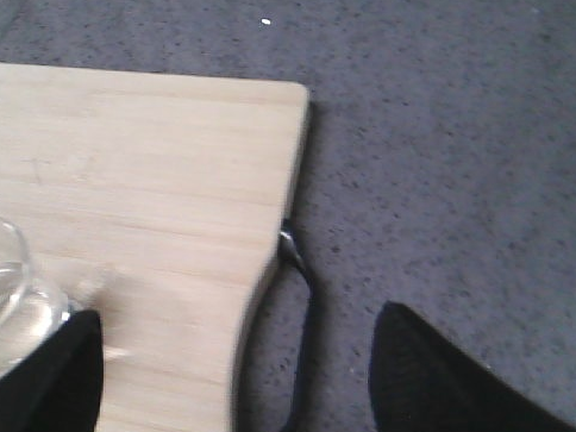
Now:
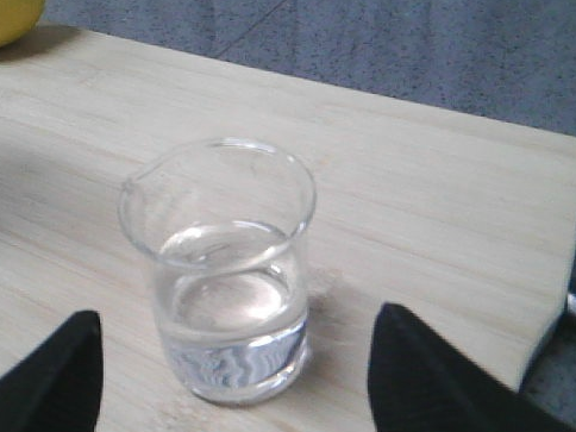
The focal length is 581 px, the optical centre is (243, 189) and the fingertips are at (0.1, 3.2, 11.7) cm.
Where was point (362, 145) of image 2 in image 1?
[125, 133]
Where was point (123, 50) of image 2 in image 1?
out of view
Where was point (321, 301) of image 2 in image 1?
[100, 296]
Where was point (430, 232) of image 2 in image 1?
[181, 208]
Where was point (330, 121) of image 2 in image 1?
[97, 112]
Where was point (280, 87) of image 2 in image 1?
[50, 82]
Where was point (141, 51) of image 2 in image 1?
out of view
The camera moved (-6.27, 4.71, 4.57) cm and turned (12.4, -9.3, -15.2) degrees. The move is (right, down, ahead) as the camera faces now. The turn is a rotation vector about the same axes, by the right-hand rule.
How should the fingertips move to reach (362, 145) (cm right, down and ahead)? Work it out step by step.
Match in image 1: (125, 133)
Lens distortion: small
Corrected for the turn = (125, 133) rotated by (-12.4, 9.3, 15.2) degrees = (222, 242)
Disparity in x = 222 − 362 = -140 px
Pixels from centre = 222 − 243 = -21 px
Depth = (focal length × move right − pixels from centre × move ahead) ÷ disparity = (581 × (-6.27) − (-21) × 4.57) ÷ (-140) = (-3642.87 − (-95.97)) ÷ (-140) = -3546.9 ÷ (-140) = 25.3 cm
Right of the camera = (x − centre x) × depth ÷ focal length = (362 − 243) × 25.3 ÷ 581 = 5.2 cm
Down from the camera = (y − centre y) × depth ÷ focal length = (145 − 189) × 25.3 ÷ 581 = -1.9 cm
From the fingertips = (right, down, depth) − fingertips = (5.2, -1.9, 25.3) − (0.1, 3.2, 11.7) = (5.1, -5.1, 13.6) cm
Between the fingers? no
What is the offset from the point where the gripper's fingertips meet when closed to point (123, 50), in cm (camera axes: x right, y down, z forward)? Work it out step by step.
Match in image 1: out of view, so can't triangulate
Depth by eye ≈ 34.5 cm
Right of the camera = (x − centre x) × depth ÷ focal length = (123 − 243) × 34.5 ÷ 581 = -7.1 cm
Down from the camera = (y − centre y) × depth ÷ focal length = (50 − 189) × 34.5 ÷ 581 = -8.3 cm
From the fingertips = (right, down, depth) − fingertips = (-7.1, -8.3, 34.5) − (0.1, 3.2, 11.7) = (-7.2, -11.5, 22.8) cm
Between the fingers? no
